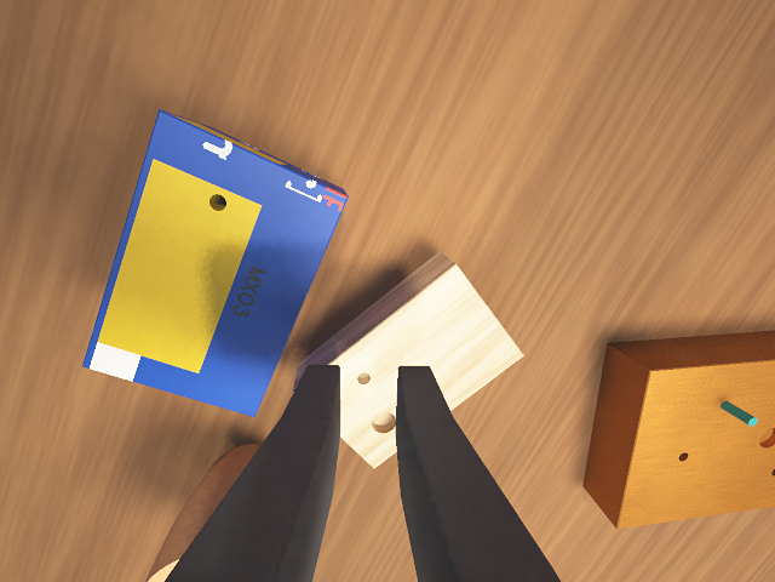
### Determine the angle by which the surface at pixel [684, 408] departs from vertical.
about 90°

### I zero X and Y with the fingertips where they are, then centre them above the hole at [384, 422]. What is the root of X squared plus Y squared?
about 1.7 inches

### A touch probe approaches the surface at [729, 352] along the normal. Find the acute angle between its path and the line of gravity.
about 90°

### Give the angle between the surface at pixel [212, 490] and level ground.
about 84°

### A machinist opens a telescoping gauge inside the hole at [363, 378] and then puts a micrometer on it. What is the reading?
about 0.2 inches

